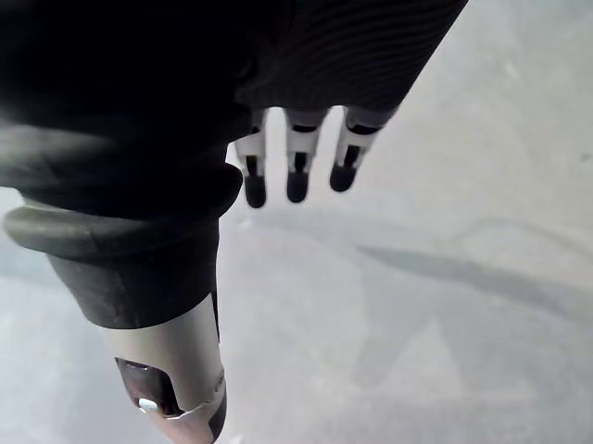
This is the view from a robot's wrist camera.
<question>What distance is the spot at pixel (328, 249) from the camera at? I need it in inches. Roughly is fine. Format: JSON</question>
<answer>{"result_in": 9}</answer>
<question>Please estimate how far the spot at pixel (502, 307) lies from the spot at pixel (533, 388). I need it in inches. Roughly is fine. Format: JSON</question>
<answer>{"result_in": 3}</answer>
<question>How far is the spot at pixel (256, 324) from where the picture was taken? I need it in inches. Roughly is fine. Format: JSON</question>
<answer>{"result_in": 8}</answer>
